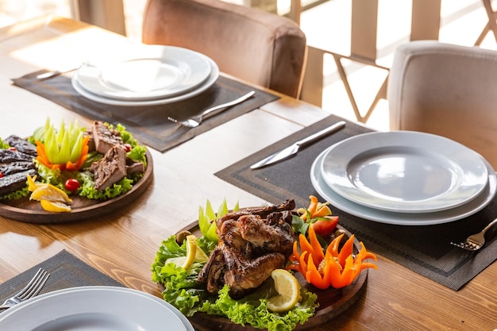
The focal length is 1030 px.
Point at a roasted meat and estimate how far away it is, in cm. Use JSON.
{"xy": [249, 248], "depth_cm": 135.8}
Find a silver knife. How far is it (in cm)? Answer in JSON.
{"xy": [298, 146], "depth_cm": 172.2}
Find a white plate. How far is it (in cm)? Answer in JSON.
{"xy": [402, 217], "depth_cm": 151.4}
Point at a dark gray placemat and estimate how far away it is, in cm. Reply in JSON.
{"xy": [151, 116], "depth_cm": 187.1}
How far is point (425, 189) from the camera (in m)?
1.586
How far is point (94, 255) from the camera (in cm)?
148.6
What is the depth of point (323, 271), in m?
1.370
